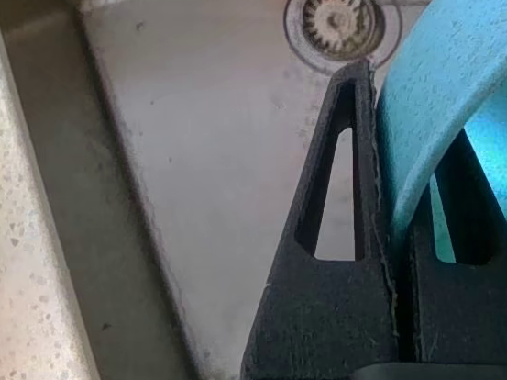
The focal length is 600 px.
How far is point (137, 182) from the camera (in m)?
0.53
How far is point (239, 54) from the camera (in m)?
0.59
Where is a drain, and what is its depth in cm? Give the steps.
Position in the image: (340, 9)
Opposite edges: (285, 29), (398, 10)
Apparent size = sqrt((398 - 285)^2 + (29 - 10)^2) = 115 px
Real size ≈ 12.1 cm
Depth = focal length * real size / apparent size = 600 * 12.1 / 115 = 63.1 cm
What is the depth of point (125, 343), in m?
0.34
